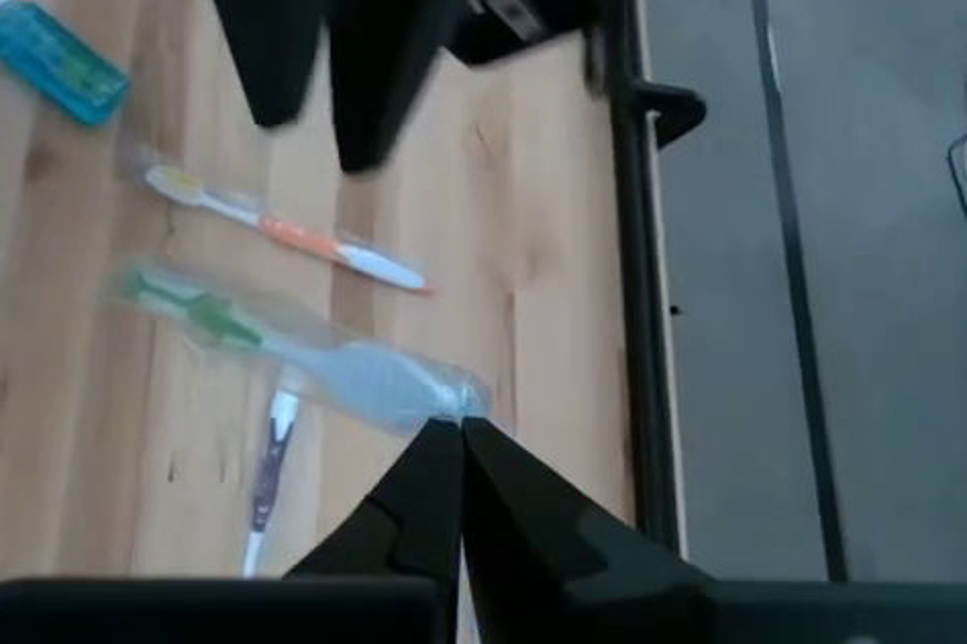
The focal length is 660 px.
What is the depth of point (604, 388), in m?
0.472
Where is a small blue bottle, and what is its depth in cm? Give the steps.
Position in the image: (39, 49)
Opposite edges: (17, 72), (57, 21)
Apparent size = √((57 − 17)² + (72 − 21)²) = 65 px
Actual size ≈ 3.5 cm
Depth = focal length × actual size ÷ apparent size = 660 × 3.5 ÷ 65 = 35.5 cm
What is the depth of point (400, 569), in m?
0.060
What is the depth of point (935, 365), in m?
2.091
